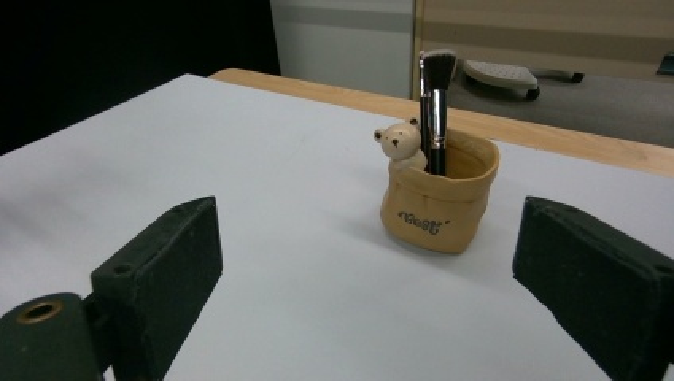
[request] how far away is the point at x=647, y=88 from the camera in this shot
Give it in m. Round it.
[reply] 1.66 meters
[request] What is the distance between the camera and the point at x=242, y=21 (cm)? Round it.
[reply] 145 centimeters
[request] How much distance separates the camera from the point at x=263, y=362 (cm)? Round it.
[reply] 22 centimeters
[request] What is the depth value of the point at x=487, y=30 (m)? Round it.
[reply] 1.26 meters
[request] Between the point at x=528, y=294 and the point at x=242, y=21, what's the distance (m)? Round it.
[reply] 1.54 meters
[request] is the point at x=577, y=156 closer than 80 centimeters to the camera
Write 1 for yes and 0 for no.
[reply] 1
